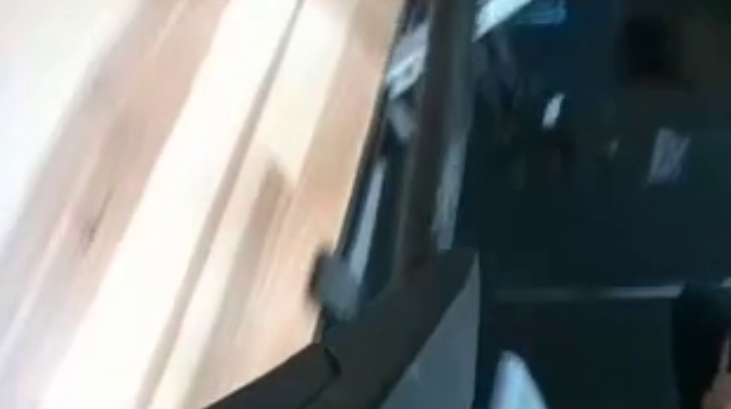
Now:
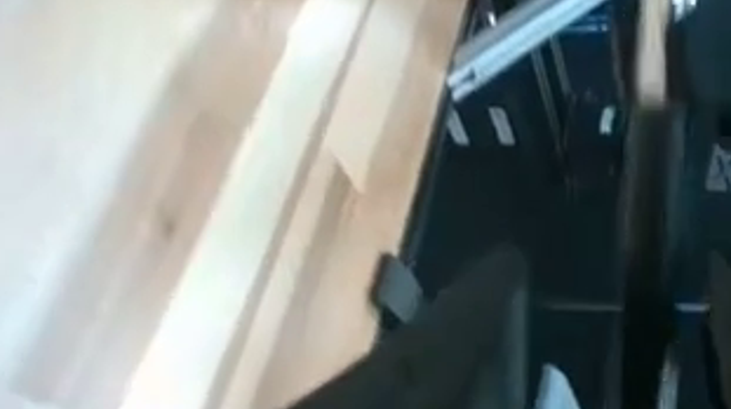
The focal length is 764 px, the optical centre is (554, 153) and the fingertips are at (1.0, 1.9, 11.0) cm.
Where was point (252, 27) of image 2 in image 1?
[177, 21]
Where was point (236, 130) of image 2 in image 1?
[161, 126]
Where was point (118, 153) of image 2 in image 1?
[35, 155]
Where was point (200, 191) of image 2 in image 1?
[124, 190]
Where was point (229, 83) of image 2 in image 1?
[153, 79]
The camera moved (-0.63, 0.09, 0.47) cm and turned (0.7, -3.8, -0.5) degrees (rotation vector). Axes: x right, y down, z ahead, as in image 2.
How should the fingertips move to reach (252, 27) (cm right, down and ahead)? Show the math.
Same point in image 1: (177, 21)
Lens distortion: small, but there's too little parallax to triangulate reliably
Estimated depth ~ 27.1 cm
Right of the camera = (x - centre x) * depth / focal length = (252 - 554) * 27.1 / 764 = -10.7 cm
Down from the camera = (y - centre y) * depth / focal length = (27 - 153) * 27.1 / 764 = -4.5 cm
From the fingertips = (right, down, depth) - fingertips = (-10.7, -4.5, 27.1) - (1.0, 1.9, 11.0) = (-11.7, -6.4, 16.1) cm
Between the fingers? no
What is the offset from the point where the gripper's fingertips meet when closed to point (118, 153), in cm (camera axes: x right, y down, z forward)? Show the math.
Same point in image 1: (35, 155)
Lens distortion: small, but there's too little parallax to triangulate reliably
Estimated depth ~ 21.1 cm
Right of the camera ~ -12.2 cm
Down from the camera ~ 0.0 cm
From the fingertips = (right, down, depth) - fingertips = (-12.2, 0.0, 21.1) - (1.0, 1.9, 11.0) = (-13.2, -1.9, 10.1) cm
Between the fingers? no
